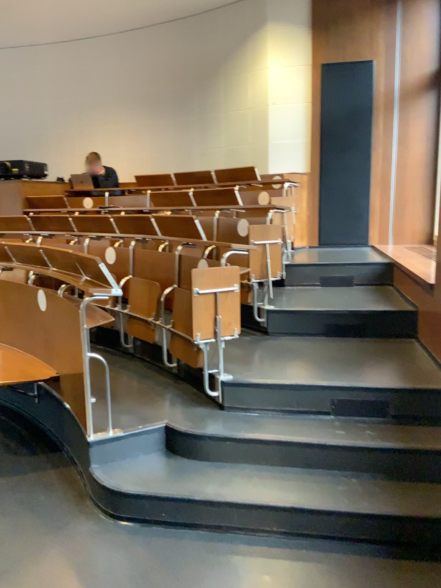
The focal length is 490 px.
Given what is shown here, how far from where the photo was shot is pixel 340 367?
3.06m

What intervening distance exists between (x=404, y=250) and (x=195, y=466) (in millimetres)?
2792

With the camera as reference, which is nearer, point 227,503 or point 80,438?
point 227,503

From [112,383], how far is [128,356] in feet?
1.87

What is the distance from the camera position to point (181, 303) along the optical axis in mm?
3410

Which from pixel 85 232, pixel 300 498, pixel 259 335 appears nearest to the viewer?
pixel 300 498

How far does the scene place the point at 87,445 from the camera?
108 inches

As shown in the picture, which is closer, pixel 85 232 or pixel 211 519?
pixel 211 519

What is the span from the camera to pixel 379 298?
13.2 feet

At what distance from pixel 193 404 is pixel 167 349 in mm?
559

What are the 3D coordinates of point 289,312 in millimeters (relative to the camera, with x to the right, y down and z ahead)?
(534, 190, 3734)

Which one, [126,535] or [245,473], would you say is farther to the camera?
[245,473]

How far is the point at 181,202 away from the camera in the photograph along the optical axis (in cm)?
485

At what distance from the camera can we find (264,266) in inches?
138

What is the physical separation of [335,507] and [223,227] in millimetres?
2220

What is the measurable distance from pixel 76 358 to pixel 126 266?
1184mm

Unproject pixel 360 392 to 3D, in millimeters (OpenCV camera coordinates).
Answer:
(781, 582, 2705)

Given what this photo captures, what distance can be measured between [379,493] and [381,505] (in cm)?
9

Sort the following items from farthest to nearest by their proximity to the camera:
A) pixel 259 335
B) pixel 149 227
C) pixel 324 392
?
pixel 149 227, pixel 259 335, pixel 324 392

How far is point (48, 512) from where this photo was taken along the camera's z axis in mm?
2436

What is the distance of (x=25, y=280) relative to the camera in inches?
136

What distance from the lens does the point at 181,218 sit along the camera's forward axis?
398 centimetres

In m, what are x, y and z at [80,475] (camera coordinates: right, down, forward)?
(-0.78, 1.05, 2.74)
